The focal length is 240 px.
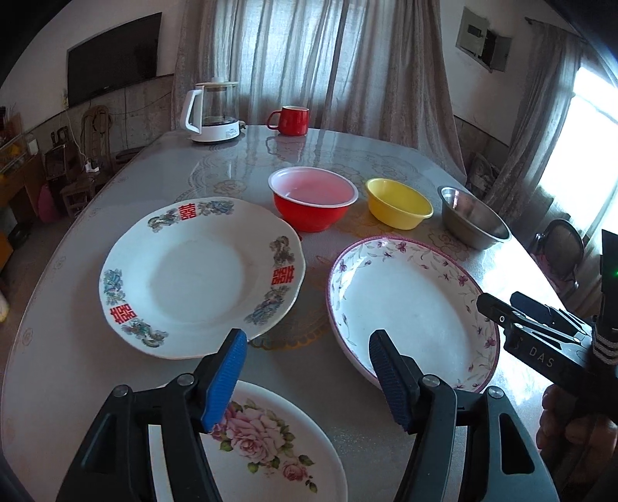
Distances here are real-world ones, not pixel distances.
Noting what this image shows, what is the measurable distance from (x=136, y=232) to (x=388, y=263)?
11.26 inches

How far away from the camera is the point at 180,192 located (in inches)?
12.92

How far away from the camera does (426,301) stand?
23.6 centimetres

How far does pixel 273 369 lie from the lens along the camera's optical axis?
172mm

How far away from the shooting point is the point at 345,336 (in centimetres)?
18.7

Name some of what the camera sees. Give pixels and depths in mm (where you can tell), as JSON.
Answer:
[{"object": "steel bowl", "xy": [471, 220]}, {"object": "purple-rimmed floral plate", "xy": [410, 309], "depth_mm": 224}, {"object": "glass kettle", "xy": [211, 114]}, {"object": "yellow bowl", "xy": [398, 207]}, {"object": "rose-patterned plate", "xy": [270, 448], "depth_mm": 123}, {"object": "red bowl", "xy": [313, 201]}]

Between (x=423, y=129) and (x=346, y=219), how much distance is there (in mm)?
1690

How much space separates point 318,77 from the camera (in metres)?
1.29

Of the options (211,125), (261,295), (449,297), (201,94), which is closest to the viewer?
(261,295)

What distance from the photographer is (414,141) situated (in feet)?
4.74

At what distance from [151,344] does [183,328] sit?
36 millimetres

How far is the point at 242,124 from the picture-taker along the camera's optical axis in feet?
1.96

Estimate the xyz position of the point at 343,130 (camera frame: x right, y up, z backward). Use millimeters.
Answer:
(287, 1080, -1603)

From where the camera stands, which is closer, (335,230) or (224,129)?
(335,230)

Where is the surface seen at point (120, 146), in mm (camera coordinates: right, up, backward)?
(-1591, 1046, -1349)

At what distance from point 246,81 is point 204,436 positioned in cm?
184.7

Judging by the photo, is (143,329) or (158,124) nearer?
(143,329)

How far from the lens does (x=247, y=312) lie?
177mm
